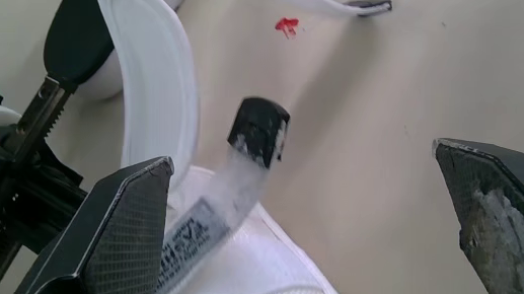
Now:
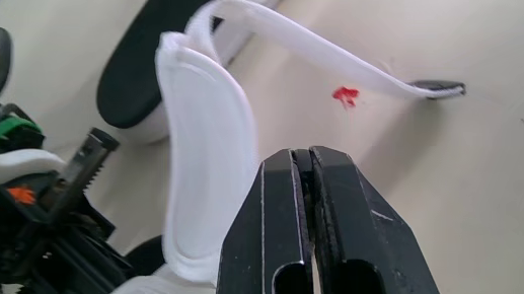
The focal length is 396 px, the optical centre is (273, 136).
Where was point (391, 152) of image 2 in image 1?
[331, 71]
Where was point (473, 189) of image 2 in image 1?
[404, 92]
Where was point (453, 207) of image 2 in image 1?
[388, 111]
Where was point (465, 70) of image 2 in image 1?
out of view
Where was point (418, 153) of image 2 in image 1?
[355, 68]
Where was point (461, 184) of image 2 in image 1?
[394, 89]
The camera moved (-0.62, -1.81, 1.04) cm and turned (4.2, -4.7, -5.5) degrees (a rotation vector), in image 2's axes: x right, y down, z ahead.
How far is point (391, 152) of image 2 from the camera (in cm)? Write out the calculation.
Match in image 1: (331, 71)
Lens distortion: small
With the camera's turn undone = (331, 71) rotated by (-4.2, 4.7, 5.5) degrees = (369, 107)
Parallax in y = 107 - 152 = -45 px
Pixels from centre = 107 - 136 = -29 px
Depth = (focal length · move down - pixels from centre · move ahead) / parallax = (396 · (-1.81) - (-29) · 1.04) / (-45) = (-716.76 - (-30.16)) / (-45) = -686.6 / (-45) = 15.3 cm
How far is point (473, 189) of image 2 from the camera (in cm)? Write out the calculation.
Match in image 1: (404, 92)
Lens distortion: small
With the camera's turn undone = (404, 92) rotated by (-4.2, 4.7, 5.5) degrees = (443, 135)
Parallax in y = 135 - 189 = -54 px
Pixels from centre = 135 - 136 = -1 px
Depth = (focal length · move down - pixels from centre · move ahead) / parallax = (396 · (-1.81) - (-1) · 1.04) / (-54) = (-716.76 - (-1.04)) / (-54) = -715.72 / (-54) = 13.3 cm
